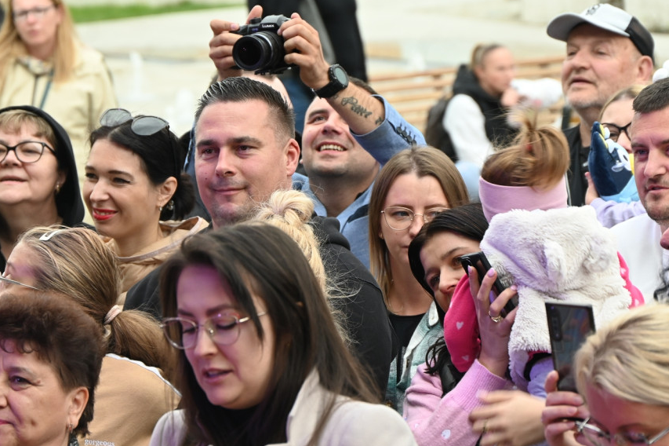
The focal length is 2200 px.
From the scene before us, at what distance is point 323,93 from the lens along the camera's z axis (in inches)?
358

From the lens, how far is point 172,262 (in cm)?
558

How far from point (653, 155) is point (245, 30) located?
192cm

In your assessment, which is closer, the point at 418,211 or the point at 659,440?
the point at 659,440

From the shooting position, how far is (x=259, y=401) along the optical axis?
541cm

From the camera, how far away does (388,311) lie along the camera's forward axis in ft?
29.1

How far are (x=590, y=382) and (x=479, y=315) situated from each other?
5.10ft

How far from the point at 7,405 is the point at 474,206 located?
7.58ft

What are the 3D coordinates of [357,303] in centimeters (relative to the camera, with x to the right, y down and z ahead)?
(8, 27, 728)

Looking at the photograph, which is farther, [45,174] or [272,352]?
[45,174]

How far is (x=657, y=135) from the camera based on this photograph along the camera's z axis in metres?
8.15

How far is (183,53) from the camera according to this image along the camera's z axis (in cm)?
3946

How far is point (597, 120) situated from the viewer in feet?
37.1

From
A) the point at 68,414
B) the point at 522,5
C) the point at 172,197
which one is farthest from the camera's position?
the point at 522,5

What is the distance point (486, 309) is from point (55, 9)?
8.95 metres

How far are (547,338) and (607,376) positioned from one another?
118 cm

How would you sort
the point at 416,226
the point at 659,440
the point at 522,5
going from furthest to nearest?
the point at 522,5
the point at 416,226
the point at 659,440

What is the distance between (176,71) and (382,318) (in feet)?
93.5

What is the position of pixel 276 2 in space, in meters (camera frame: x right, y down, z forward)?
(-0.39, -1.49, 14.91)

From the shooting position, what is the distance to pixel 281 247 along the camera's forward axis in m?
5.47

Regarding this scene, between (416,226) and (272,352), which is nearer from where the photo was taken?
(272,352)

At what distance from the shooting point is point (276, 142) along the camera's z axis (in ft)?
29.4

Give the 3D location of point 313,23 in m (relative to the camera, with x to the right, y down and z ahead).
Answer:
(-0.15, -1.39, 15.47)
